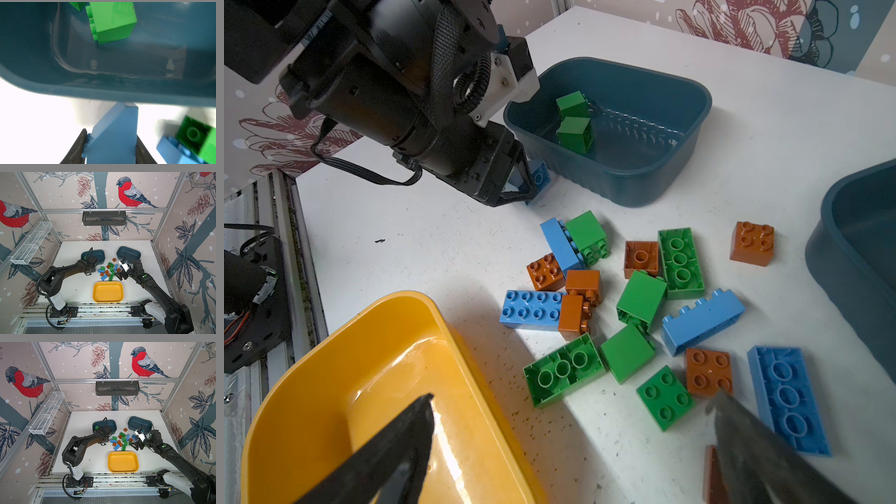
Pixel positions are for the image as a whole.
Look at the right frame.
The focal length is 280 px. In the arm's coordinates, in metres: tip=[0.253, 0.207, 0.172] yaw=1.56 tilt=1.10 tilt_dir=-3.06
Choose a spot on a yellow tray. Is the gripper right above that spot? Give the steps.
Yellow tray: at (303, 370)
Where the gripper would land: (611, 440)
Offset right in the image ≈ -0.255 m
Offset up in the image ≈ 0.049 m
Image right, in the arm's axes = (cos(yaw), sin(yaw)) = (cos(1.56), sin(1.56)) = (0.011, 1.000)
Image up, in the arm's axes = (-sin(yaw), cos(yaw)) = (-1.000, 0.011)
Move = offset right · image right + offset up · image up = -0.255 · (0.011, 1.000) + 0.049 · (-1.000, 0.011) = (-0.052, -0.254) m
New position = tip + move = (0.253, 0.207) + (-0.052, -0.254) = (0.201, -0.047) m
Length of the move = √((-0.052)² + (-0.254)²) = 0.259 m
Lined up (within 0.02 m)? 0.259 ≥ 0.02, so no
